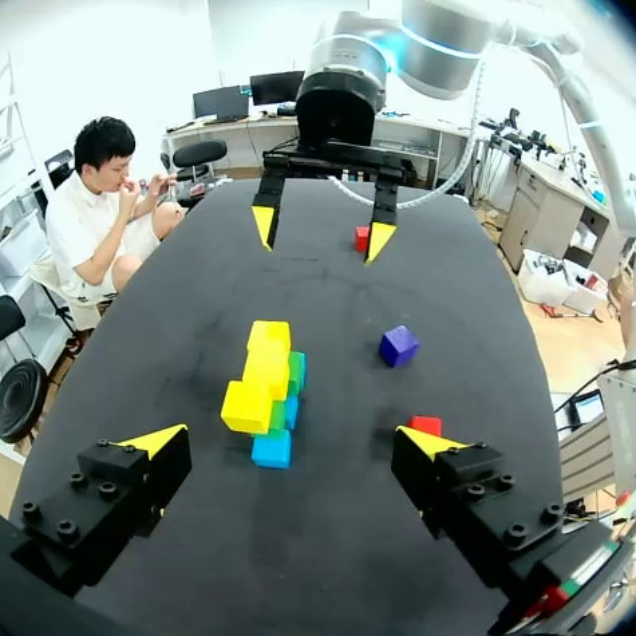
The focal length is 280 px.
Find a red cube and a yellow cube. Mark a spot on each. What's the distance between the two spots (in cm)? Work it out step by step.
Red cube: at (427, 425), depth ≈ 23.0 cm
Yellow cube: at (245, 411), depth ≈ 19.5 cm
Difference in the image plane ≈ 16.3 cm
Depth difference = 23.0 − 19.5 = 3.5 cm
Total distance = √(difference in the image plane² + depth difference²) = √(16.3² + 3.5²) = 16.7 cm
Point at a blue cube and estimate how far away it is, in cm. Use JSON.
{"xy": [272, 449], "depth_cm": 23.0}
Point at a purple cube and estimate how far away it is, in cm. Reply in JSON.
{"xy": [401, 344], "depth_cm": 29.1}
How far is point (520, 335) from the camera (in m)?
0.316
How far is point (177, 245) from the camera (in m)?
0.516
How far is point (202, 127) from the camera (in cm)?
202.1
